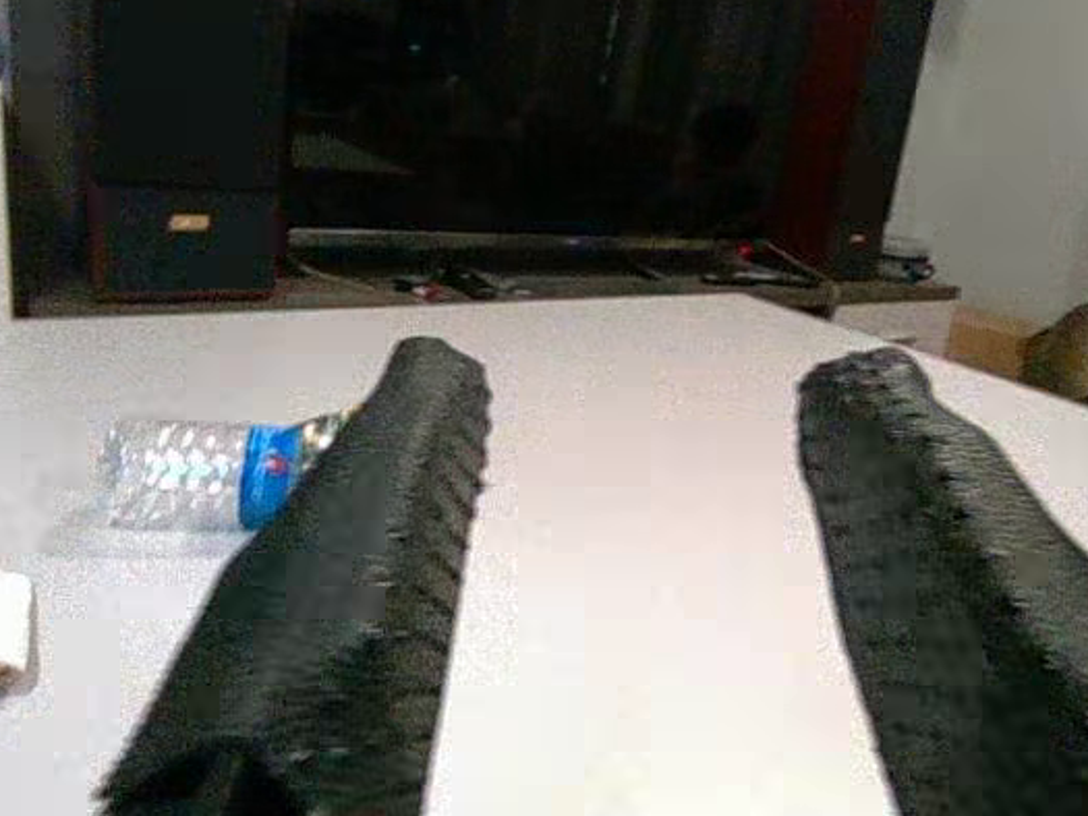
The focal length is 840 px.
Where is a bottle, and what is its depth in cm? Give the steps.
Pixel: (212, 464)
Opposite edges: (218, 423), (222, 531)
Size in pixels = √((222 − 218)² + (531 − 423)²) = 108 px
Physical size ≈ 5.0 cm
Depth = focal length × physical size / size in pixels = 840 × 5.0 / 108 = 38.9 cm
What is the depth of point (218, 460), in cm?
38.7
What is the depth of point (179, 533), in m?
0.387
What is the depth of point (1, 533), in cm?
36.9
